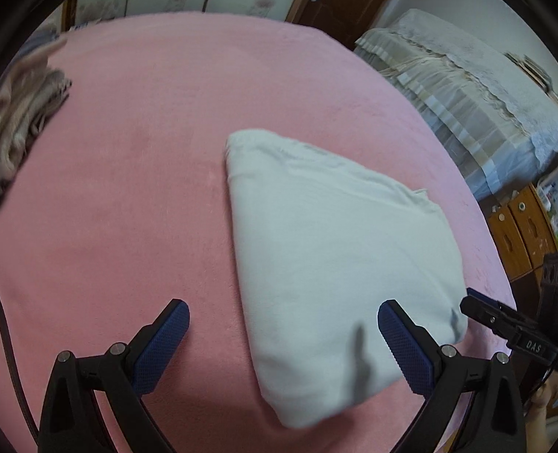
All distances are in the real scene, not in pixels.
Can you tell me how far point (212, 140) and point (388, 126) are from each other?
0.412m

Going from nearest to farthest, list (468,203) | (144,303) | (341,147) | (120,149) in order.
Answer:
(144,303), (120,149), (341,147), (468,203)

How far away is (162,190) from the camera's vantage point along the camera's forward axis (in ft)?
0.623

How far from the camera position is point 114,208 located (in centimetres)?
16.5

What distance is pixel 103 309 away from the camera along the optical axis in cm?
12.2

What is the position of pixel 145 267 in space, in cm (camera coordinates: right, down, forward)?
(-10.2, 3.0, 15.0)

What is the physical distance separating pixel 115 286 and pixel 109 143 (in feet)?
0.579

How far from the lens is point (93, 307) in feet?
0.393

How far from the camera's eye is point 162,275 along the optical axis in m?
0.152

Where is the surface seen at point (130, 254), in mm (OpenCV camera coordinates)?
(-117, 21, 151)

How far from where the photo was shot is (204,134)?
0.247 meters

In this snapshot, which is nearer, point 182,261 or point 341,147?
point 182,261

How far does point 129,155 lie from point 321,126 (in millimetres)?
285

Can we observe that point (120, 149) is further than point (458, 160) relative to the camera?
No

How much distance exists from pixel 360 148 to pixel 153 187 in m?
0.308

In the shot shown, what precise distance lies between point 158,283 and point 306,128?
291 mm

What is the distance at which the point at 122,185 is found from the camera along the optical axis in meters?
0.179

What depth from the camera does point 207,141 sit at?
0.242 meters

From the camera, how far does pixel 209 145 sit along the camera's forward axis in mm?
239

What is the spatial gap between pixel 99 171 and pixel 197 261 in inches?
5.95

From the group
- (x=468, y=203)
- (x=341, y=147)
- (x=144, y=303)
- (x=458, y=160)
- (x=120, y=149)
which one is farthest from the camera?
(x=458, y=160)

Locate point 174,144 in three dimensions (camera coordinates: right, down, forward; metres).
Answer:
(-0.118, -0.094, 0.225)

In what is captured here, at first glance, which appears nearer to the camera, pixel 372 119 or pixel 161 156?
pixel 161 156
